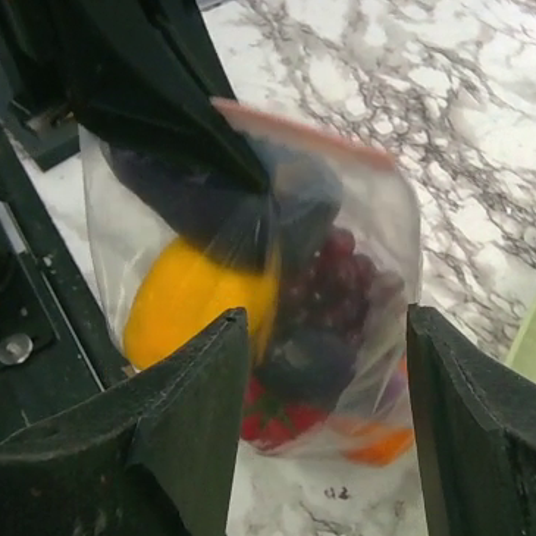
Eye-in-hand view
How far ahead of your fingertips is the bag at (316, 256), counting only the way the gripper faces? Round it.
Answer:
approx. 8 centimeters
